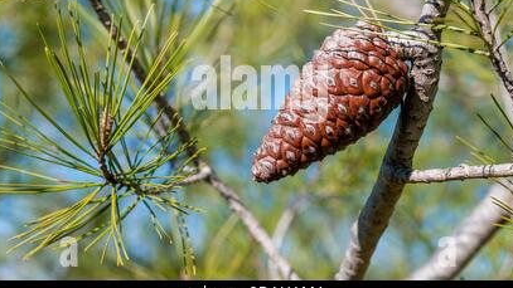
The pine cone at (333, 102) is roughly 1.5 inches across.
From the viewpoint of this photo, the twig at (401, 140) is 19.5 inches away.
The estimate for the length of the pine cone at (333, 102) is 3.2 inches.
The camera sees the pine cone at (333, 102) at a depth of 19.0 inches.
